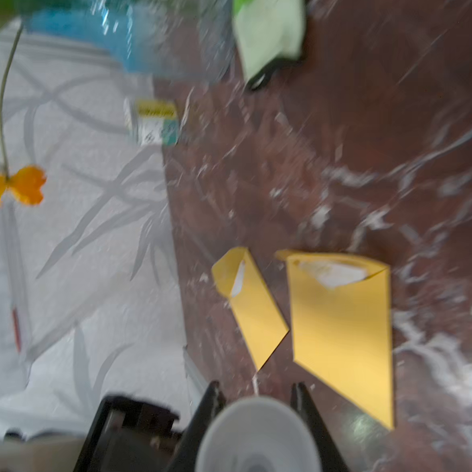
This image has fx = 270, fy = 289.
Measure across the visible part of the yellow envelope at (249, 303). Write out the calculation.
True size ≈ 12.9 cm
Edge pixels: (225, 254), (273, 350)
Size in pixels = √((273 - 225)² + (350 - 254)²) = 107 px
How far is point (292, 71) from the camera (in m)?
0.231
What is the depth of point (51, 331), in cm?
63.7
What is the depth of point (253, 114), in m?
0.293
